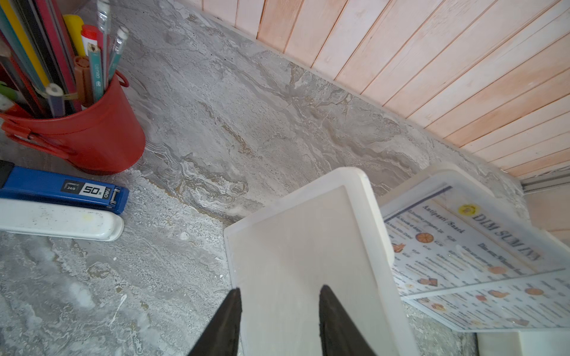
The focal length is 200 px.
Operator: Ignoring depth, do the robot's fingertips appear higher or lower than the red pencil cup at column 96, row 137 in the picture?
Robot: lower
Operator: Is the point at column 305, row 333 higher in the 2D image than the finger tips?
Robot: no
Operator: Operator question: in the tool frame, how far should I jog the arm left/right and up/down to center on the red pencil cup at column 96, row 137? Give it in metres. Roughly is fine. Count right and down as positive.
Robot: [-0.18, -0.04]
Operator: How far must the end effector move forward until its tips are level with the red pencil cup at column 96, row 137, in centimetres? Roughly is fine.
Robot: 13
